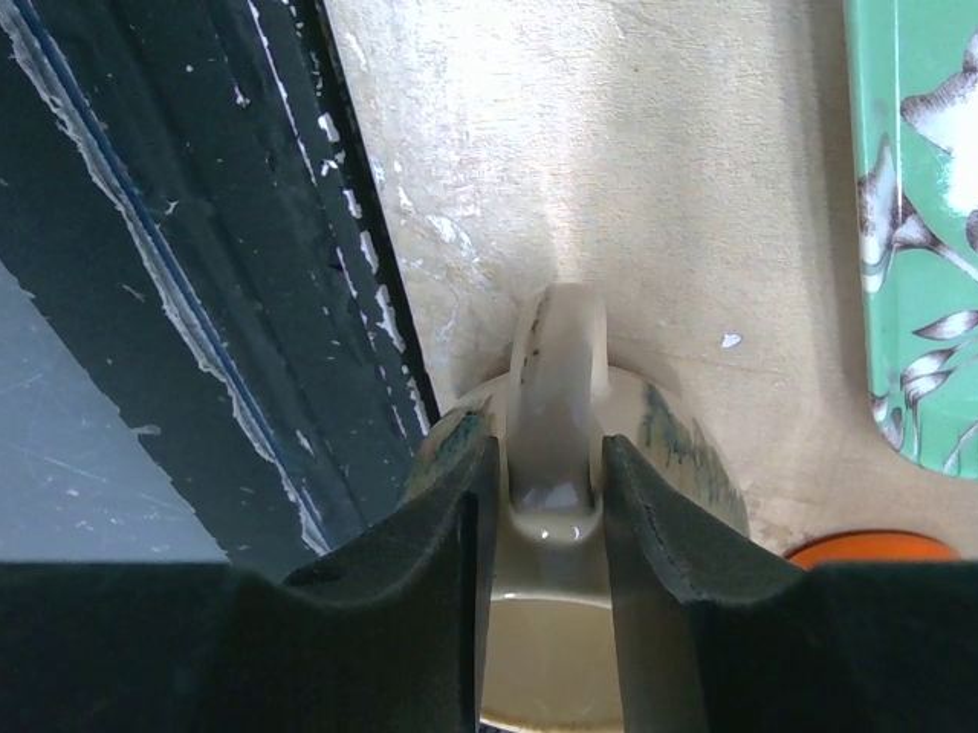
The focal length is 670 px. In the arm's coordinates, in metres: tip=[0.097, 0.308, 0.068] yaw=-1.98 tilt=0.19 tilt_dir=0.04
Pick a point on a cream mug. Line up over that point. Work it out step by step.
Cream mug: pixel (566, 400)
Spot straight below the gripper: (550, 445)
Gap right in the image: about 0.002 m
Gap up in the image: about 0.010 m
Image right, in the arm's axes = (cos(yaw), sin(yaw)) = (cos(-1.98), sin(-1.98)) = (-0.398, -0.917)
Image up, in the arm's axes = (-sin(yaw), cos(yaw)) = (0.917, -0.398)
Move = gap right * image right + gap up * image up = 0.002 * (-0.398, -0.917) + 0.010 * (0.917, -0.398) = (0.008, -0.006) m
Target = tip + move = (0.097, 0.308) + (0.008, -0.006) = (0.105, 0.302) m
Length of the move = sqrt(0.008^2 + (-0.006)^2) = 0.010 m
Already lined up (within 0.02 m)? 0.010 < 0.02, so yes
